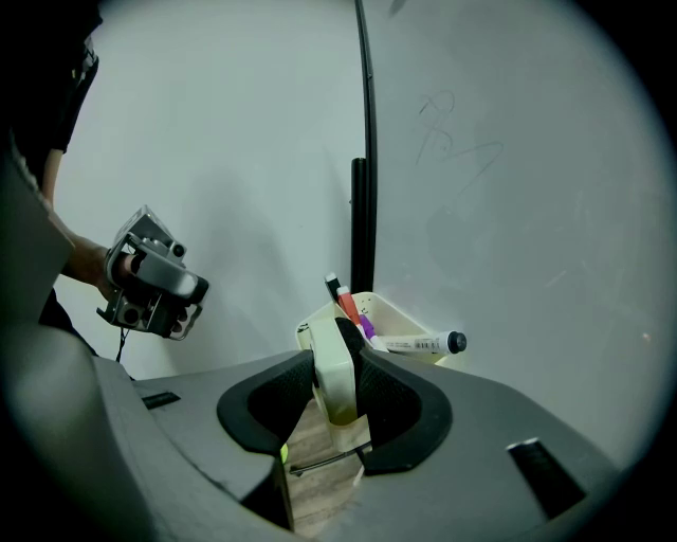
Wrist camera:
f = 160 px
Tell me how far it is between the cream plastic tray @ [394, 322] and the spot at [292, 303]. roughly 58.4 cm
Guess how far the spot at [299, 259] is from the lens. roughly 64.2 cm
Find which of the cream plastic tray @ [394, 322] and the eraser @ [330, 382] lies farther from the camera. the cream plastic tray
